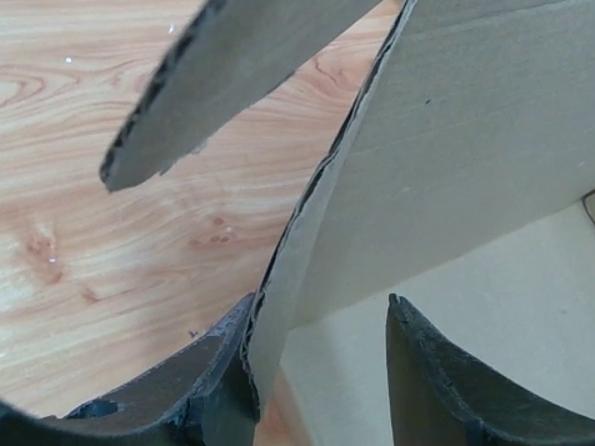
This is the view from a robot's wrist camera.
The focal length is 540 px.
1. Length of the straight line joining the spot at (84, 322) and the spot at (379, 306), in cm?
Around 16.0 centimetres, point to point.
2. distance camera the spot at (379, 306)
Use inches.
I'd estimate 12.4 inches.
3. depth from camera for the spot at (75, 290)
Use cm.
28.0 centimetres or so.
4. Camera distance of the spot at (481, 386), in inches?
Roughly 3.3 inches from the viewpoint.
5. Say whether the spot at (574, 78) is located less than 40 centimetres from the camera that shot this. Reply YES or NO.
YES
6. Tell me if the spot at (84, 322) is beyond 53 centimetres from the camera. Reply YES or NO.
NO
